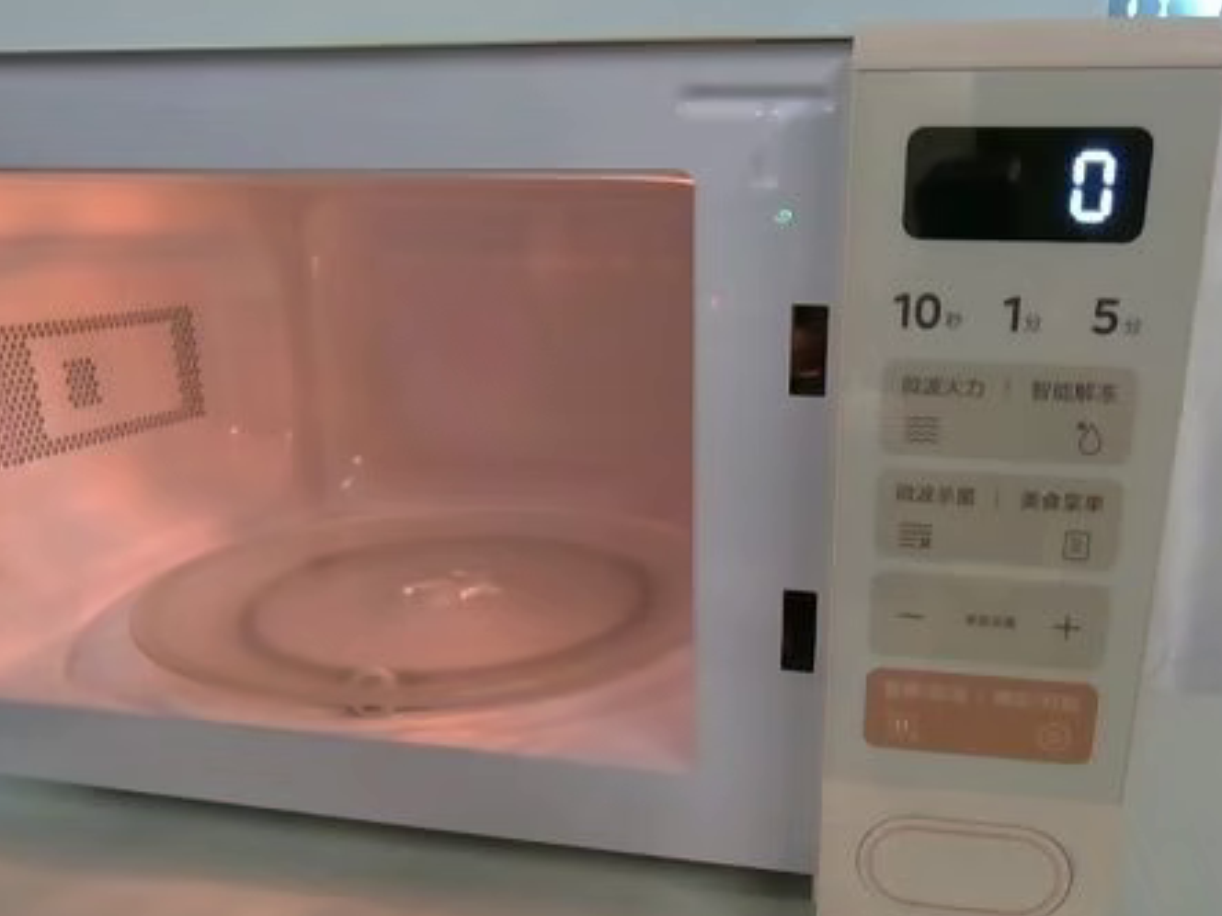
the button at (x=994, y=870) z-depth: 29.4 centimetres
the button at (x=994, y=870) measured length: 5.7 centimetres
